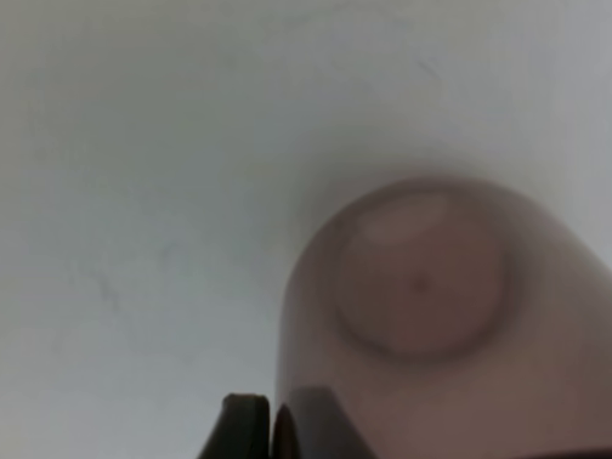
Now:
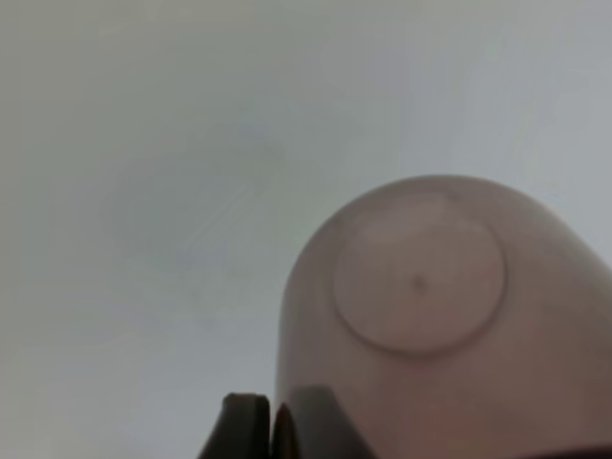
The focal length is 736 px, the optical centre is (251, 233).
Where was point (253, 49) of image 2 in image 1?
out of view
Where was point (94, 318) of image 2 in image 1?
out of view
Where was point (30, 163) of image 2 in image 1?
out of view
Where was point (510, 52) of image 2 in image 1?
out of view
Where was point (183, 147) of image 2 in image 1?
[69, 78]
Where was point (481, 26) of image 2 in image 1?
out of view
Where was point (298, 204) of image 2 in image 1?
[264, 162]
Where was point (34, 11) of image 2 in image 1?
out of view
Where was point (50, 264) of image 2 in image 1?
out of view
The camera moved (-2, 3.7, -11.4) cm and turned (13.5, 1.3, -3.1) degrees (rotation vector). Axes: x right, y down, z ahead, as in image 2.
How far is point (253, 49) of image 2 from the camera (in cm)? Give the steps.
Same point in image 1: out of view, so can't triangulate
Depth by eye ≈ 28.3 cm
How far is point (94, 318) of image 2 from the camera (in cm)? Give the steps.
Same point in image 1: out of view, so can't triangulate
Depth by eye ≈ 31.5 cm
